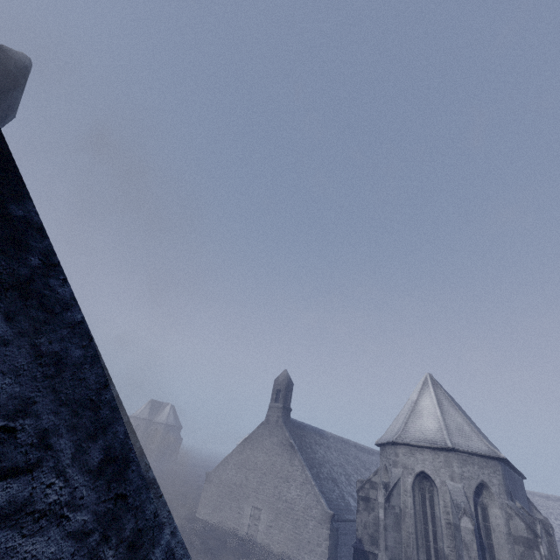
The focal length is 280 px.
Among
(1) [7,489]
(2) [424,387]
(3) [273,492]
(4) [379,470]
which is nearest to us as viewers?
(1) [7,489]

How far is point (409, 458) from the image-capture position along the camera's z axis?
15.0 m

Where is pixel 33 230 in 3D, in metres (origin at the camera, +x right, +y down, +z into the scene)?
(-1.26, -0.25, 1.43)

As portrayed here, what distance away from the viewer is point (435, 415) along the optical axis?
1622 cm

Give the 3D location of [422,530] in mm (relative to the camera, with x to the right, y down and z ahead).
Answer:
(6895, 12157, 13578)

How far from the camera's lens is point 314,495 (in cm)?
1984

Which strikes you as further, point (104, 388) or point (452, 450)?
point (452, 450)

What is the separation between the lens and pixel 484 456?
46.4 feet

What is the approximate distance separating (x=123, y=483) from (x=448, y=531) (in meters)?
17.7

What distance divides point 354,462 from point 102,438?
3531cm

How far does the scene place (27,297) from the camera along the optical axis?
130 cm

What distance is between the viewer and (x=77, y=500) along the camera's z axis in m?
1.24

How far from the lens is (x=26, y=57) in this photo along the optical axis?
7371 millimetres

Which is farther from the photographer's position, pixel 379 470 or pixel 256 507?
pixel 256 507

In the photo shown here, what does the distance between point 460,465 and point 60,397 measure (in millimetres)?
18130

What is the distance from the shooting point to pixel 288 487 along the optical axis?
21.5 metres

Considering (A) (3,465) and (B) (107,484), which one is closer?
(A) (3,465)

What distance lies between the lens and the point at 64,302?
145 cm

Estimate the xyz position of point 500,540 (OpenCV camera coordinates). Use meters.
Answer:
(10.01, 11.80, 12.69)

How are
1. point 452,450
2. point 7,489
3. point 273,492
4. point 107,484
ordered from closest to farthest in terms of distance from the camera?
point 7,489, point 107,484, point 452,450, point 273,492

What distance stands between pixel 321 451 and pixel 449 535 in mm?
14796

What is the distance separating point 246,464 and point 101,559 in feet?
92.8

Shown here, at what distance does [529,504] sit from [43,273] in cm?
2977
